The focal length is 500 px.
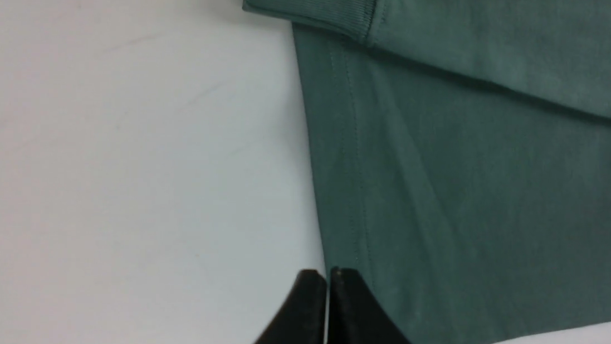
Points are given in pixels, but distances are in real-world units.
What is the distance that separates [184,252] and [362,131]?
0.099 metres

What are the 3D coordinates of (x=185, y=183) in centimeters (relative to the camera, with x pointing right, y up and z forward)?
(-5.4, -0.5, 22.8)

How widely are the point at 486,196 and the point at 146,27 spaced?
169 mm

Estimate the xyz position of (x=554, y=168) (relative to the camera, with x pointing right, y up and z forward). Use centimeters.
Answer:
(11.6, 0.2, 23.3)

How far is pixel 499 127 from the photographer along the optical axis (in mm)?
229

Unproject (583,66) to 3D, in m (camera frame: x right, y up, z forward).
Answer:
(0.125, 0.047, 0.224)

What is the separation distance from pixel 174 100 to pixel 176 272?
7.9 cm

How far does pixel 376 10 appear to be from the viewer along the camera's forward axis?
217mm

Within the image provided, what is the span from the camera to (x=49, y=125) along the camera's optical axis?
222 mm

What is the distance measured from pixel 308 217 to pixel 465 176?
75 millimetres

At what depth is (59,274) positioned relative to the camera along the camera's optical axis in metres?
0.233

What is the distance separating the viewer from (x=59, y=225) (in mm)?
229

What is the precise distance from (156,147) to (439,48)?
0.132m

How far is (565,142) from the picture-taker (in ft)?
0.759

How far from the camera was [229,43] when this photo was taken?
21.9cm

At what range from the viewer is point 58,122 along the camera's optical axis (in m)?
0.222

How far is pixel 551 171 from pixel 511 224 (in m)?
0.030

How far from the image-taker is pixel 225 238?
0.233 meters
